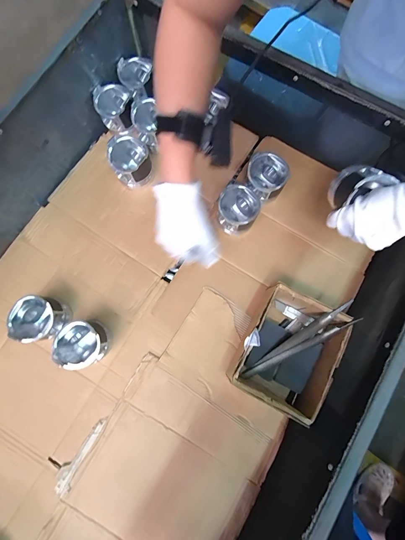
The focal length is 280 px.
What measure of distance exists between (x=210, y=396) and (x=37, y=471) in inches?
13.81

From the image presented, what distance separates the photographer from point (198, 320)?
582mm

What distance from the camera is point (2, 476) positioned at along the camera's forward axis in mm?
518

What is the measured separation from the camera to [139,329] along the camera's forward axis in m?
0.578

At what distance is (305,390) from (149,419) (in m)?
0.305

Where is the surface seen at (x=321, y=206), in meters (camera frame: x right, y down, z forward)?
(0.283, -0.152, 0.663)

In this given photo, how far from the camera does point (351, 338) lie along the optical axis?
49.5 cm

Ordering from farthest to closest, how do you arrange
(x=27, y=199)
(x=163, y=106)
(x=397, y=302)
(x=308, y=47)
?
(x=308, y=47) > (x=27, y=199) > (x=397, y=302) > (x=163, y=106)

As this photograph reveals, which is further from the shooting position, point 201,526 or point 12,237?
point 12,237

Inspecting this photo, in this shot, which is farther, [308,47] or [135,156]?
[308,47]

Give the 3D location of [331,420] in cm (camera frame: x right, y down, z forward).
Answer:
(19.6, 22.9, 42.6)

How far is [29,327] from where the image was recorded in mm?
536

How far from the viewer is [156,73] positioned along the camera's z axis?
0.326 meters

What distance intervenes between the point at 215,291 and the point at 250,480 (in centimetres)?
36.5

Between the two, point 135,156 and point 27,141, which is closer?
point 27,141

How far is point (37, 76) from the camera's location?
19.11 inches

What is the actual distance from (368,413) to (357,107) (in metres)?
0.495

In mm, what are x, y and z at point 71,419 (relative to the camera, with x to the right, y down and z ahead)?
(-257, 294, 546)

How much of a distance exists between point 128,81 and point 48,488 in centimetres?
84.2

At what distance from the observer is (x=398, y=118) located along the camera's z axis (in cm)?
47.2

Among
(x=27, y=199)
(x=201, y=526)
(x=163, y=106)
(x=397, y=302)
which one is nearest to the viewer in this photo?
(x=163, y=106)

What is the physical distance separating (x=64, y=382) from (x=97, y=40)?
68.3 centimetres

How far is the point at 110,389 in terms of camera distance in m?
0.556
